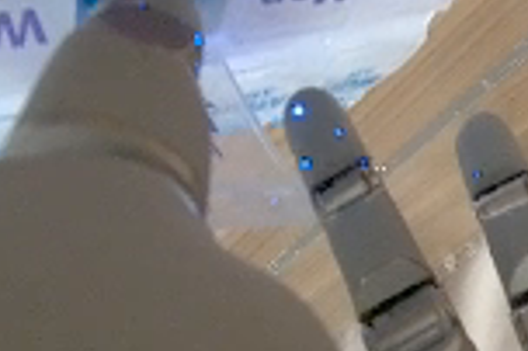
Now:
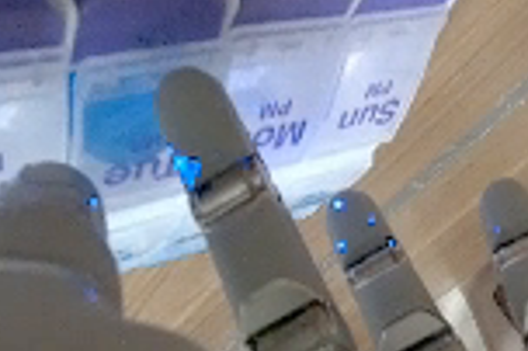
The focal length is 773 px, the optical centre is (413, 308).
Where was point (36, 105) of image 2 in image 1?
out of view
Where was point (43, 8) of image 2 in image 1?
out of view
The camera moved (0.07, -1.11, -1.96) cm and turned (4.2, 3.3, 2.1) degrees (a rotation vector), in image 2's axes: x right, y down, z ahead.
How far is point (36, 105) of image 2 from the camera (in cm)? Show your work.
Match in image 1: out of view, so can't triangulate
Estimated depth: about 14.1 cm
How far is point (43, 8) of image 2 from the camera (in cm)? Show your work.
Match in image 1: out of view, so can't triangulate
Estimated depth: about 13.1 cm
